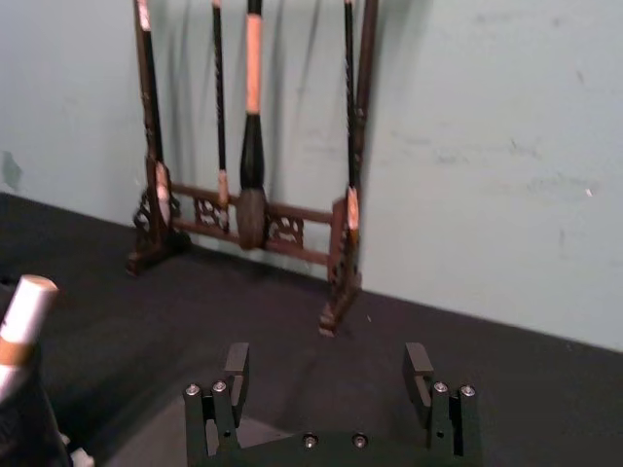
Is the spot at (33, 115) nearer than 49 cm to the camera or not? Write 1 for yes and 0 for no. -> 0
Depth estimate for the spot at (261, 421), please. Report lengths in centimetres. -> 27.5
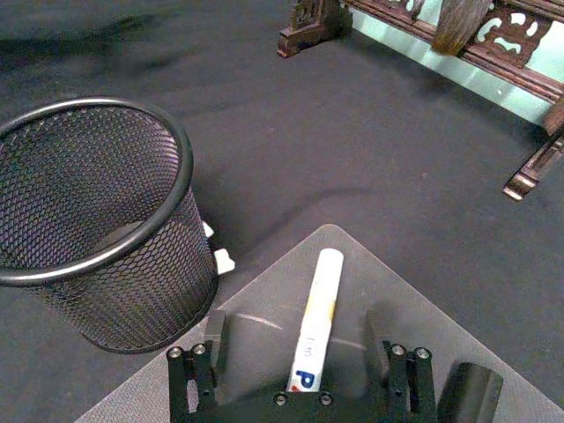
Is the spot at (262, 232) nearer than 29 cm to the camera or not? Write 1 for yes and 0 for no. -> 1
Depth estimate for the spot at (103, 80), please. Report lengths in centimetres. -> 32.4
